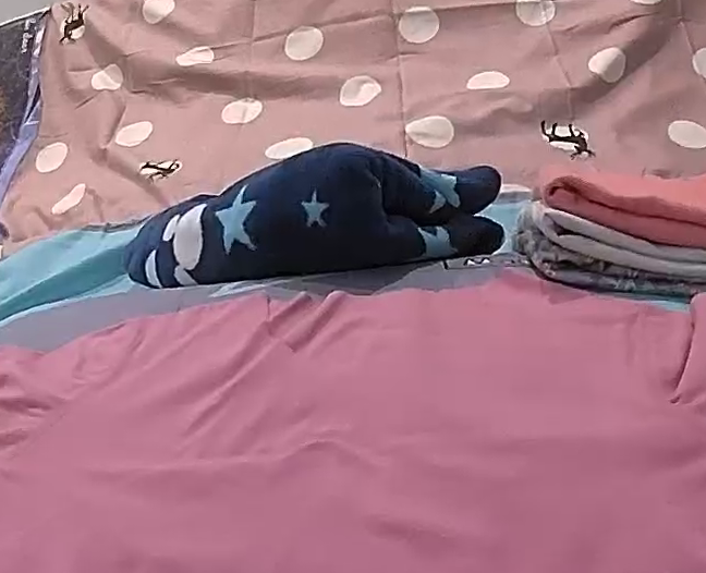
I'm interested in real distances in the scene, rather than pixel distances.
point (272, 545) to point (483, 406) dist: 13.4 cm
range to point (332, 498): 29.5 cm
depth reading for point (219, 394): 38.9 cm
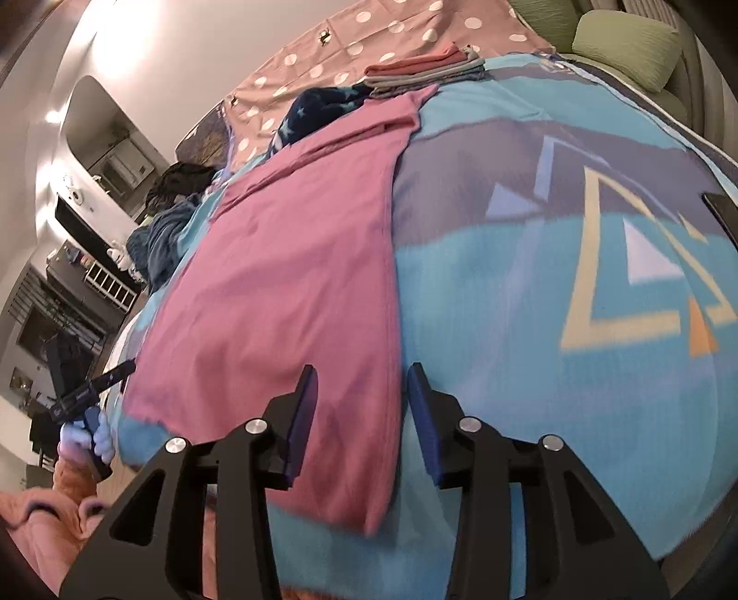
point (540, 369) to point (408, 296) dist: 7.6 cm
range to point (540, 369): 9.3 cm
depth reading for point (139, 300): 321.9 cm
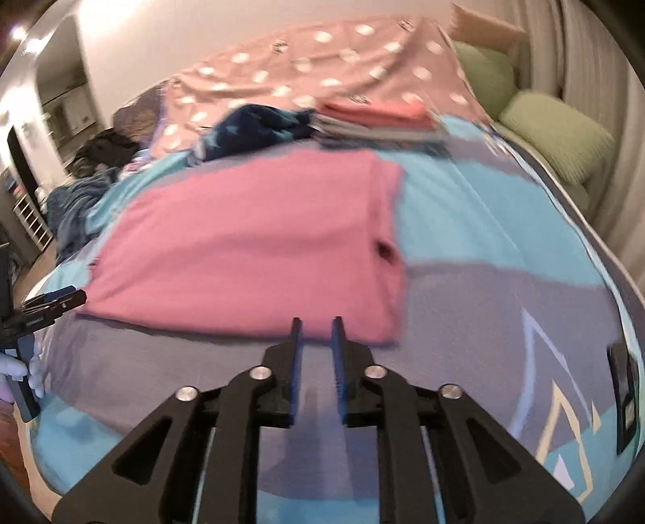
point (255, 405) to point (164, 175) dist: 82.9 cm
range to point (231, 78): 88.1 cm
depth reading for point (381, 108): 33.7 cm
